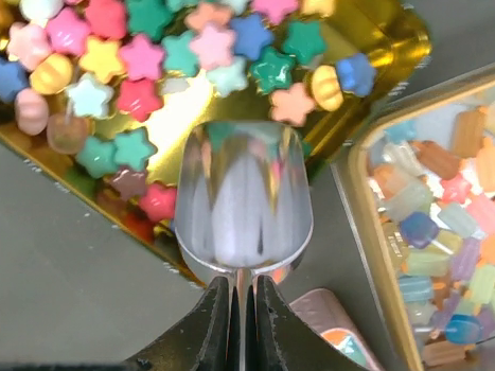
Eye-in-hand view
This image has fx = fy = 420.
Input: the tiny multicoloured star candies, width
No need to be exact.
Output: 0.02 m
